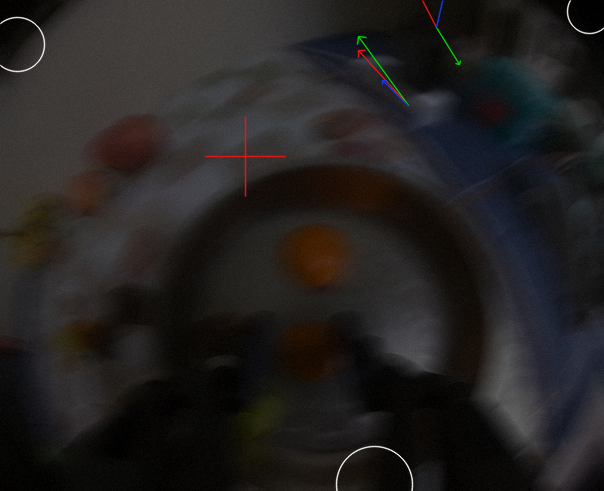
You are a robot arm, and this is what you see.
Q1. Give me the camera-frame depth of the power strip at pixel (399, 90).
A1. It's 16.4cm away.

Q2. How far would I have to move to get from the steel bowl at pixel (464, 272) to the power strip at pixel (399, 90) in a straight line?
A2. approx 17.7cm

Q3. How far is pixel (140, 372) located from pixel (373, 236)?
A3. About 23.8cm, straight-line.

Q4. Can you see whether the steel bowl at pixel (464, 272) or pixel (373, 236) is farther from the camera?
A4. My answer is pixel (373, 236).

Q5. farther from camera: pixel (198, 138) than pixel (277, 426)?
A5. Yes

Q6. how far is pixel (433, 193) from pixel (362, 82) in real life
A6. Looks like 17.6cm.

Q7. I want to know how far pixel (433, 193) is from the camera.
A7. I'd say 12.5cm.

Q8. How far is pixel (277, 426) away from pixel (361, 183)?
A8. ~17.8cm

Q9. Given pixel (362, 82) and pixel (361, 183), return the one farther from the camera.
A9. Pixel (362, 82) is deeper.

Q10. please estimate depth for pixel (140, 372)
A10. I'd say 16.3cm.

